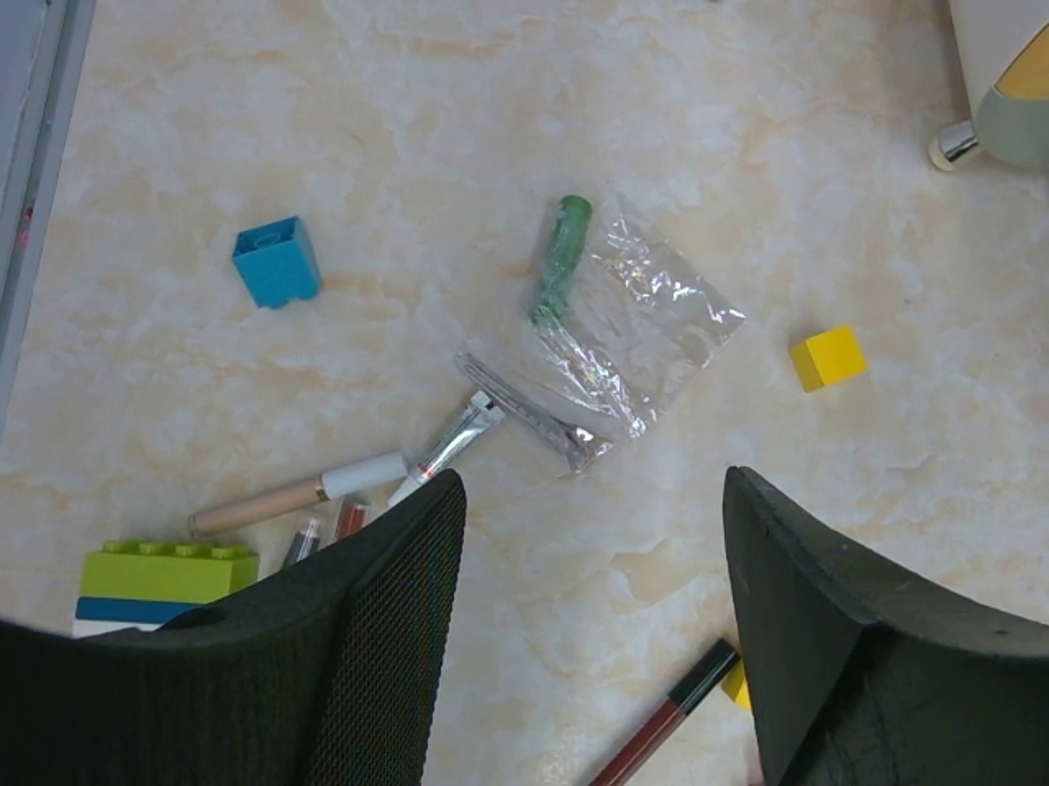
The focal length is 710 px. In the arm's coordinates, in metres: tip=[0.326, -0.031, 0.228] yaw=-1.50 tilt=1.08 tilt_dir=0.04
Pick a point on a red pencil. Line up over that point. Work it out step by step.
Red pencil: pixel (705, 675)
Going straight down, the gripper lands at: (564, 519)
Offset right in the image ≈ 0.068 m
Offset up in the image ≈ -0.073 m
Image right, in the arm's axes = (cos(yaw), sin(yaw)) = (cos(-1.50), sin(-1.50)) = (0.071, -0.997)
Image up, in the arm's axes = (-sin(yaw), cos(yaw)) = (0.997, 0.071)
Move = offset right · image right + offset up · image up = 0.068 · (0.071, -0.997) + (-0.073) · (0.997, 0.071) = (-0.068, -0.073) m
New position = tip + move = (0.326, -0.031) + (-0.068, -0.073) = (0.258, -0.104) m
Distance to move = √((-0.068)² + (-0.073)²) = 0.100 m
Lined up already (within 0.02 m)? 0.100 ≥ 0.02, so no
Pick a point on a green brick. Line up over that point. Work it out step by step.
Green brick: pixel (140, 569)
Going straight down, the gripper lands at: (564, 519)
Offset right in the image ≈ -0.187 m
Offset up in the image ≈ -0.025 m
Image right, in the arm's axes = (cos(yaw), sin(yaw)) = (cos(-1.50), sin(-1.50)) = (0.071, -0.997)
Image up, in the arm's axes = (-sin(yaw), cos(yaw)) = (0.997, 0.071)
Move = offset right · image right + offset up · image up = -0.187 · (0.071, -0.997) + (-0.025) · (0.997, 0.071) = (-0.038, 0.185) m
New position = tip + move = (0.326, -0.031) + (-0.038, 0.185) = (0.288, 0.154) m
Distance to move = √((-0.038)² + 0.185²) = 0.189 m
Lined up already (within 0.02 m)? 0.189 ≥ 0.02, so no
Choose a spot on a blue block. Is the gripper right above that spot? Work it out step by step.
Blue block: pixel (276, 261)
Going straight down, the gripper lands at: (564, 519)
Offset right in the image ≈ -0.141 m
Offset up in the image ≈ 0.119 m
Image right, in the arm's axes = (cos(yaw), sin(yaw)) = (cos(-1.50), sin(-1.50)) = (0.071, -0.997)
Image up, in the arm's axes = (-sin(yaw), cos(yaw)) = (0.997, 0.071)
Move = offset right · image right + offset up · image up = -0.141 · (0.071, -0.997) + 0.119 · (0.997, 0.071) = (0.109, 0.149) m
New position = tip + move = (0.326, -0.031) + (0.109, 0.149) = (0.435, 0.118) m
Distance to move = √(0.109² + 0.149²) = 0.185 m
Lined up (within 0.02 m)? 0.185 ≥ 0.02, so no
